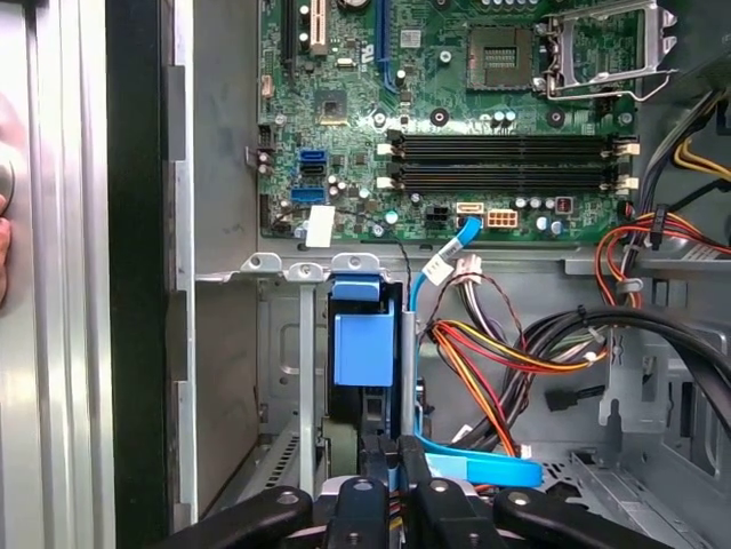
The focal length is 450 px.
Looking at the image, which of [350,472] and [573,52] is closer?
[350,472]

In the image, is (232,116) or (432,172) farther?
(432,172)

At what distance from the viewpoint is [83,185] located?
1.098 ft

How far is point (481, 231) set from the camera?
30.0cm

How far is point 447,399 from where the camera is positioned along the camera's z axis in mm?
321

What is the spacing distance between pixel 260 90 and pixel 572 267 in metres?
0.241

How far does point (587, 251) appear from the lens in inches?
12.02

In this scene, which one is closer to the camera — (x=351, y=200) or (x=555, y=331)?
(x=555, y=331)

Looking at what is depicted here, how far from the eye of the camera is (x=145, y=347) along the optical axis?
0.501 feet

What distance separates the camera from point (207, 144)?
0.233 metres

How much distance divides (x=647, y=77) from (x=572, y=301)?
5.72 inches

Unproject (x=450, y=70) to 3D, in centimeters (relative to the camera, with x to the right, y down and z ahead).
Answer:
(5.6, -13.8, 29.6)

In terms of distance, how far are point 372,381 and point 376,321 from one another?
22 mm

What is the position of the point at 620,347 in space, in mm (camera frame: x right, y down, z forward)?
(146, 38, 256)

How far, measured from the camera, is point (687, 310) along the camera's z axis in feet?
0.789

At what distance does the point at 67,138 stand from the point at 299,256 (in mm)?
198

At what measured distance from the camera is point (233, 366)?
0.269 metres

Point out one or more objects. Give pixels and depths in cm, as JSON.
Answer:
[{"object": "disk", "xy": [362, 348], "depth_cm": 16.5}]
